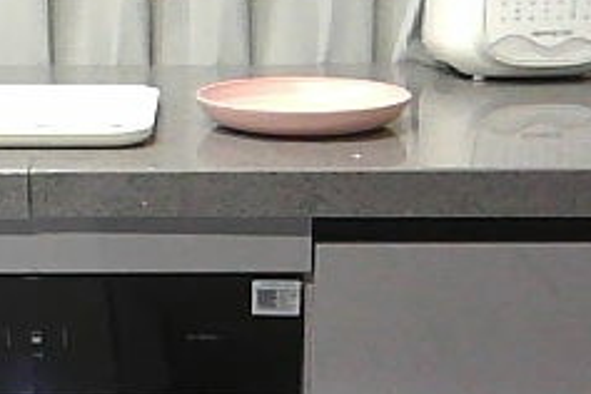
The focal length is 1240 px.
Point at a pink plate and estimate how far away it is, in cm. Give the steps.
Pixel: (325, 115)
Endpoints: (205, 107), (402, 107)
Span in the image = 402 - 205 = 197 px
True span ≈ 17.1 cm
Distance = focal length · true span / span in the image = 1240 · 17.1 / 197 = 107.6 cm
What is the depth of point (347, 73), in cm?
147.0
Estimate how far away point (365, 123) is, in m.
1.072
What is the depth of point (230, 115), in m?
1.086
